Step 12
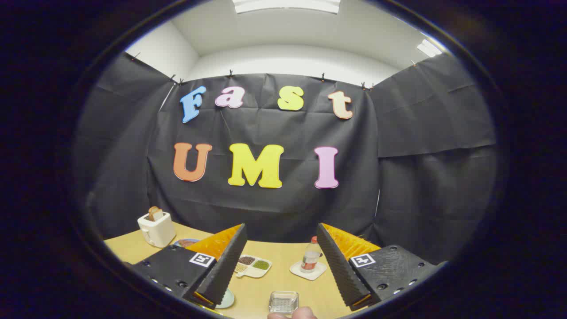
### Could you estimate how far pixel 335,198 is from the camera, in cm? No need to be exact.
85

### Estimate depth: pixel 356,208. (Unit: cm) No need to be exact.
84

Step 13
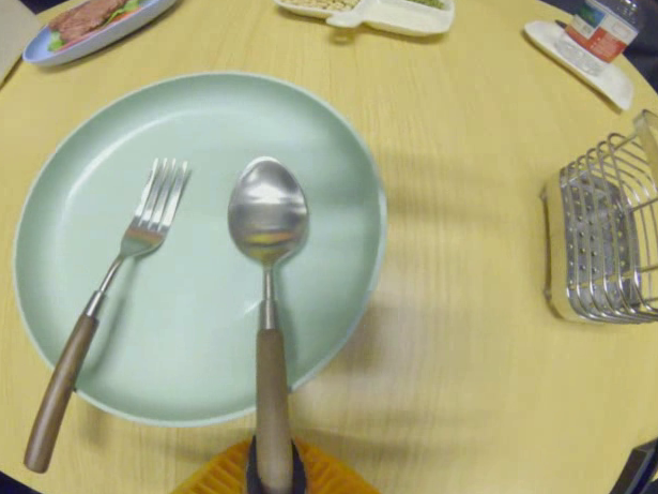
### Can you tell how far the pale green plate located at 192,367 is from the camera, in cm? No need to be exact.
15

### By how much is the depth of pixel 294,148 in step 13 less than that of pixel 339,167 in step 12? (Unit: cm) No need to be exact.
68

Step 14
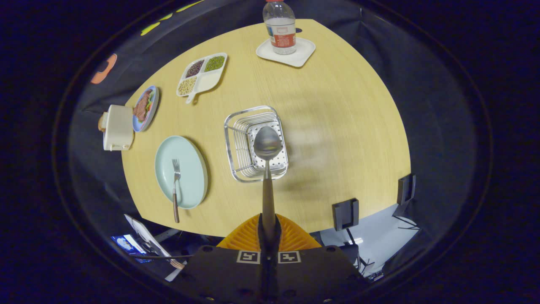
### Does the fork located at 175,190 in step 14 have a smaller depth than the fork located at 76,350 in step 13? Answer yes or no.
no

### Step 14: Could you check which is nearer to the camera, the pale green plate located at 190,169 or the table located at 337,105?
table

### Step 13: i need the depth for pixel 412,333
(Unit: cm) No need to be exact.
16

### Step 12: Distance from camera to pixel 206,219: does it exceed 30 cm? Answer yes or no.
yes

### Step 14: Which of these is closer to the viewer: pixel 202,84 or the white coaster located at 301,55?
white coaster located at 301,55

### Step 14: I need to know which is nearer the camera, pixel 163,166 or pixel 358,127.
pixel 358,127

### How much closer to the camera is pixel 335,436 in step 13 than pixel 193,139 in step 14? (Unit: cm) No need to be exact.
15

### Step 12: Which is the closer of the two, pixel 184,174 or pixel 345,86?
pixel 184,174

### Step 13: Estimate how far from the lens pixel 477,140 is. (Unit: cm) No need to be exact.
20

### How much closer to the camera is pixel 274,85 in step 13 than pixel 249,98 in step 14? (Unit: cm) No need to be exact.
10

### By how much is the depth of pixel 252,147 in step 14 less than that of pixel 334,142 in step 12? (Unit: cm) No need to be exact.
60

